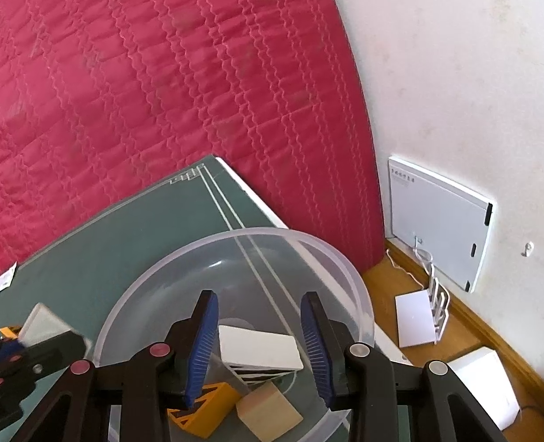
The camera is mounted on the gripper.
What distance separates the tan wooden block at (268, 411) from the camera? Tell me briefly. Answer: Maybe 5.4 inches.
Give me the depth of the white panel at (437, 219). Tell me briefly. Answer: It's about 28.2 inches away.
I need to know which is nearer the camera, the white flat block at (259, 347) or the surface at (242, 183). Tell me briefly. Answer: That's the white flat block at (259, 347).
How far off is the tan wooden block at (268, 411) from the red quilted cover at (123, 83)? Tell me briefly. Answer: They're about 26.6 inches apart.
